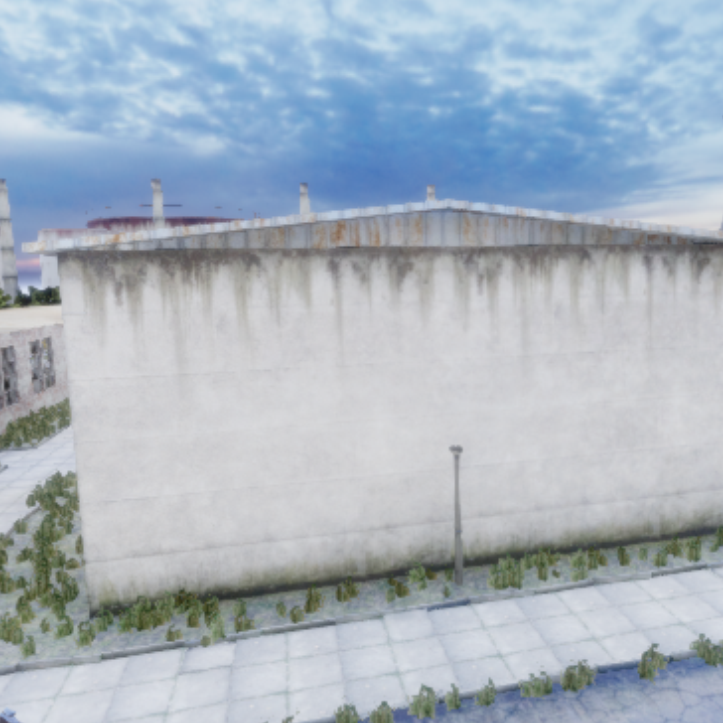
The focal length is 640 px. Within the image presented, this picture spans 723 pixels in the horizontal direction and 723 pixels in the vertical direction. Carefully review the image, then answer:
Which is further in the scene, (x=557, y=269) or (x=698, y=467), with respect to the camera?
(x=698, y=467)

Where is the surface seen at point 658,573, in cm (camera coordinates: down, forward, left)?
(508, 1456, -717)

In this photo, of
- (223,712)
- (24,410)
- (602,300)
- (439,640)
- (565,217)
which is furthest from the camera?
(24,410)

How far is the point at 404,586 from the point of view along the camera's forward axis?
14.7 meters

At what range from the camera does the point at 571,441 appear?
51.9 feet

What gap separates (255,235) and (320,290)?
186 centimetres

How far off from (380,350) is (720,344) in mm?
9222

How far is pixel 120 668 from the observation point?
1295 cm

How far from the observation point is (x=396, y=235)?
48.3ft

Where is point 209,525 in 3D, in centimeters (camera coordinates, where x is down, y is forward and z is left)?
(369, 1503, 333)

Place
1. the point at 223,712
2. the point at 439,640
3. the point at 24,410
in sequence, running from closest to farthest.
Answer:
1. the point at 223,712
2. the point at 439,640
3. the point at 24,410

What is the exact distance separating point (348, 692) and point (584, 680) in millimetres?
4201

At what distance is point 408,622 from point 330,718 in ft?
10.5

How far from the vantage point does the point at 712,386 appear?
1613cm

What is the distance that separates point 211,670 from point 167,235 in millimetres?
8526

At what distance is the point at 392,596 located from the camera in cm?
1446

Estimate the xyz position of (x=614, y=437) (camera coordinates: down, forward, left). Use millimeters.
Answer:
(1997, 15964, -6675)

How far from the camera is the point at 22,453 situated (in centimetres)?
3047

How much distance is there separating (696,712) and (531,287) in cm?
938

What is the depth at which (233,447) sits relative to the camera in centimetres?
1489

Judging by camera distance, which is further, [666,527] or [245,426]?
[666,527]

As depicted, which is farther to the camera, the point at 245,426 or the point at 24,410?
the point at 24,410

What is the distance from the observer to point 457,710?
35.1 feet
